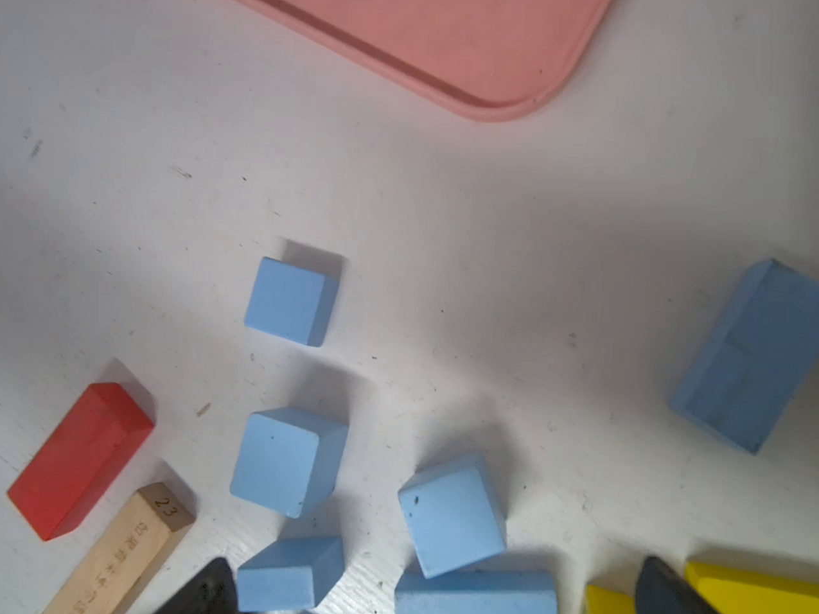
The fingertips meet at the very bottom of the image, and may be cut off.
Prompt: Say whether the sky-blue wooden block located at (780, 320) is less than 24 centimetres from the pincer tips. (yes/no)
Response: yes

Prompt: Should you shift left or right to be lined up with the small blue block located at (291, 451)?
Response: left

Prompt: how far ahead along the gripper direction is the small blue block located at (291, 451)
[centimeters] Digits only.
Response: 6.1

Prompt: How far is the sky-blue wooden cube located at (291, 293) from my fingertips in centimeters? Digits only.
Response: 12.2

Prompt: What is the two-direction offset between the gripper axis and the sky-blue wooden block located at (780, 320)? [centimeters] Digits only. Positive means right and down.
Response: [12.0, -2.4]

